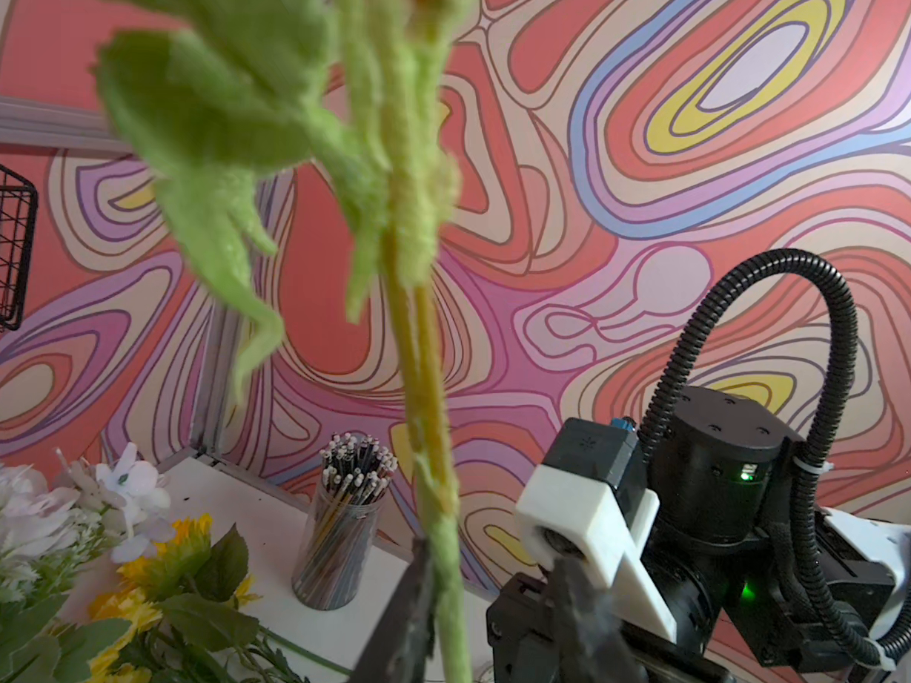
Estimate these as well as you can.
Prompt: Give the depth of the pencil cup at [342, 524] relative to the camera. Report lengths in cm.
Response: Estimated at 58.1cm.

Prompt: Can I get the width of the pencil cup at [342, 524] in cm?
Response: I'd put it at 8.0cm.

